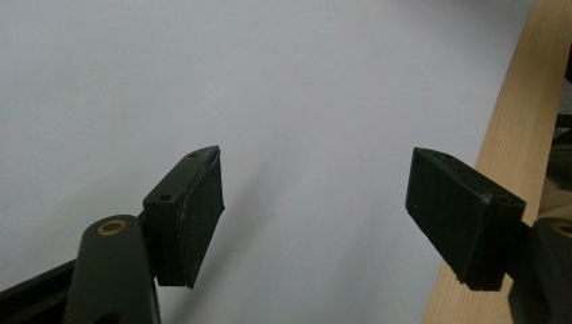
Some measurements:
Q: Camera distance of the surface at [358, 123]?
A: 18.7 centimeters.
Q: Nearer to camera: the surface at [489, 166], or the surface at [399, 146]?
A: The surface at [399, 146].
Q: What's the camera depth reading for the surface at [162, 118]?
A: 15.6 centimeters.
Q: Guess how far the surface at [436, 188] is from the lens.
A: 8.9 centimeters.
Q: Camera distance of the surface at [50, 96]?
A: 14.6 centimeters.
Q: What's the depth to the surface at [368, 104]?
A: 19.4 centimeters.
Q: Estimate the distance that separates the surface at [50, 96] and the surface at [162, 118].
A: 5.4 centimeters.
